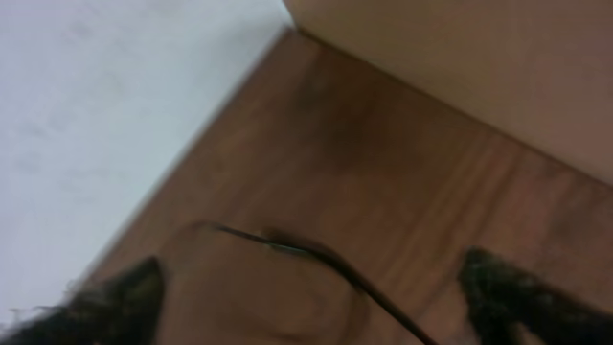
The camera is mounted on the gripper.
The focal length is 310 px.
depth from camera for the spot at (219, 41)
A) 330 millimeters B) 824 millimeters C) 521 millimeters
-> A)
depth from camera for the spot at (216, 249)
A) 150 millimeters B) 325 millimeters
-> B)
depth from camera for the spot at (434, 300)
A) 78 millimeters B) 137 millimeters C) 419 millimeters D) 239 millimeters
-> D)
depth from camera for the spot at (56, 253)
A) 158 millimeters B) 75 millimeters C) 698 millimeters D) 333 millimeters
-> D)
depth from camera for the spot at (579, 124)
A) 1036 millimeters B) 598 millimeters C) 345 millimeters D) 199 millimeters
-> D)
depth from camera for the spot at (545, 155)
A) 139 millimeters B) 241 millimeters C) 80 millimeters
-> B)
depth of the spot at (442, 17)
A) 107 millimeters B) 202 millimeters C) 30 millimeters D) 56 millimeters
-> B)
